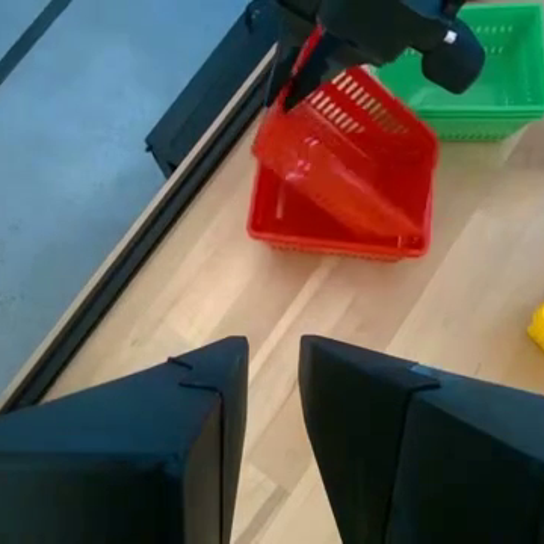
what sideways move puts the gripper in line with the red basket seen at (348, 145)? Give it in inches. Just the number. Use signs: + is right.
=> +3.8
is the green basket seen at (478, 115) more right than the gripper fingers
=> Yep
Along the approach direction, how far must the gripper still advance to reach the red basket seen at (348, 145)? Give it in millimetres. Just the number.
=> 363
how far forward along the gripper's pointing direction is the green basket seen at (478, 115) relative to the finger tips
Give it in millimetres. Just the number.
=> 362
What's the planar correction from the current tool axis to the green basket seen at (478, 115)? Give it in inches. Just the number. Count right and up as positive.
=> [+8.3, +1.7]
